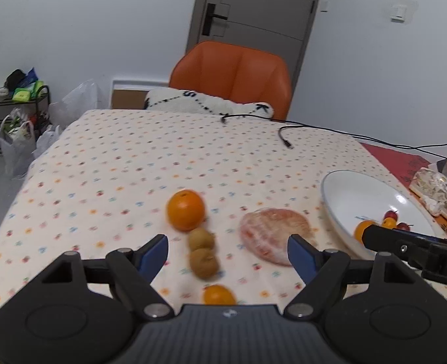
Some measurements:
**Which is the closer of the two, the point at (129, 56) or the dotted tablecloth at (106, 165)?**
The dotted tablecloth at (106, 165), it seems.

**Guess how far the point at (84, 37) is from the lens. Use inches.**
49.9 inches from the camera.

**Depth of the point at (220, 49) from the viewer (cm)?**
It's roughly 90.5 centimeters from the lens.

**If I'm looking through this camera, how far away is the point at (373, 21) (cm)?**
Around 95.3 centimeters.

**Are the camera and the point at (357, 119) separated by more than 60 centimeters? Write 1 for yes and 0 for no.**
1

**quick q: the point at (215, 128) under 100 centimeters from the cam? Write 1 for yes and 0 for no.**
1

